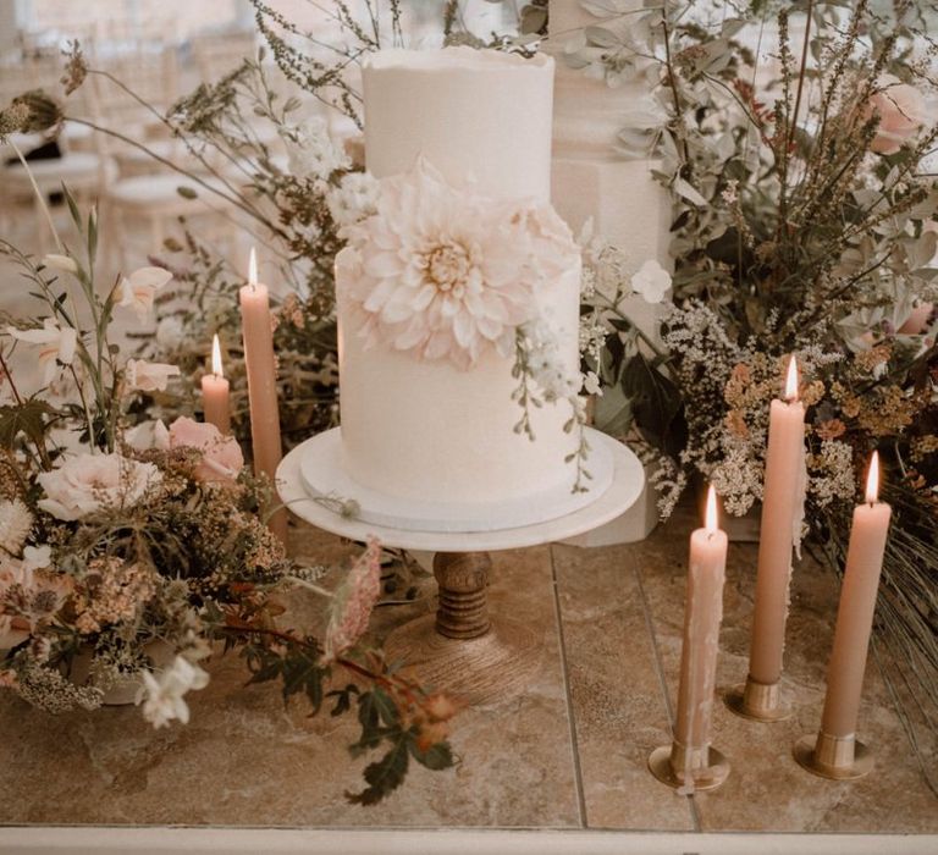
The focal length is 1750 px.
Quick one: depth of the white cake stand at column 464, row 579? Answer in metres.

About 1.4 meters.

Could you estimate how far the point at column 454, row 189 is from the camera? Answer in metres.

About 1.3 meters.

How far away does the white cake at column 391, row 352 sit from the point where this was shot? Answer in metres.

About 1.3 meters.

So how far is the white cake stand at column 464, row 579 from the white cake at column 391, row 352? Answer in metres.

About 0.2 meters.

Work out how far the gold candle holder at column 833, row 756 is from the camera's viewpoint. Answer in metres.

About 1.3 meters.

